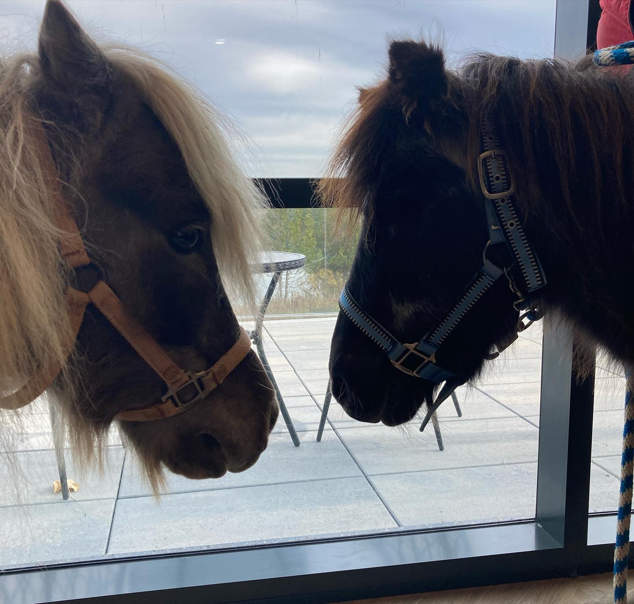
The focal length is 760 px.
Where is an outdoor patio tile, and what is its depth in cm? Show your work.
Location: (248, 516)
Edges: (114, 526), (380, 503)
Apparent span = √((380 - 114)² + (526 - 503)²) = 267 px
Physical span ≈ 58.0 cm
Distance from the camera = focal length · physical span / apparent span = 760 · 58.0 / 267 = 165.1 cm
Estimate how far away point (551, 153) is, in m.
1.05
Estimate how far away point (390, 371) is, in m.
1.17
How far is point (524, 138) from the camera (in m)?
1.05
